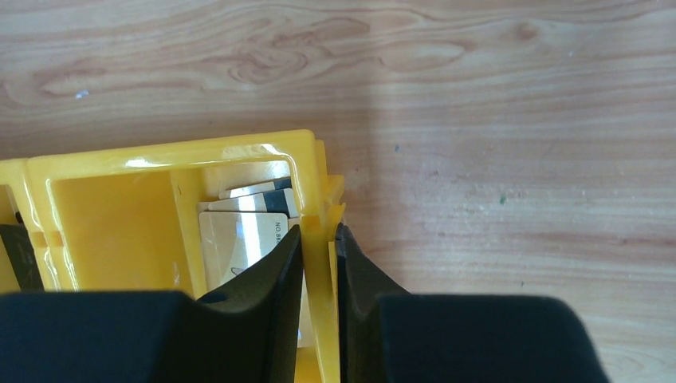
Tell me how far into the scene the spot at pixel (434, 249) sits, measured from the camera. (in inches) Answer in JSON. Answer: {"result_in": 8.1}
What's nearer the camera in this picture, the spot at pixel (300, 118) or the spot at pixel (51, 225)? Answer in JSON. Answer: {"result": "spot at pixel (51, 225)"}
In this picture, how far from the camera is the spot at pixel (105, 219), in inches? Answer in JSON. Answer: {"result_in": 6.1}
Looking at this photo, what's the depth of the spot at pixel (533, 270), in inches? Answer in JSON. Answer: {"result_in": 7.9}
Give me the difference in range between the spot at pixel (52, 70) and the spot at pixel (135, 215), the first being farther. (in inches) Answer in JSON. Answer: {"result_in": 1.5}
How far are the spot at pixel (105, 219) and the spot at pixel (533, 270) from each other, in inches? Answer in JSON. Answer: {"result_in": 9.0}
